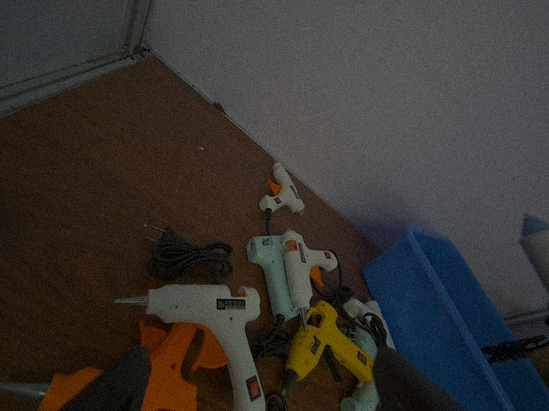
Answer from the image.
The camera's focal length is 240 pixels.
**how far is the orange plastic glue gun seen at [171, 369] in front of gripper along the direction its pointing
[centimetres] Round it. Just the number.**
6

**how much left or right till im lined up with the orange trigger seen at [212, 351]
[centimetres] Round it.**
left 4

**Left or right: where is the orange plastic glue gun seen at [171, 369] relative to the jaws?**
left

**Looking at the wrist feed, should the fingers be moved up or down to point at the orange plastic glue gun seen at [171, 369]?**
down

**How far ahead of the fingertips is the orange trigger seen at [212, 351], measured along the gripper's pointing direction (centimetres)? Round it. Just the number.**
7

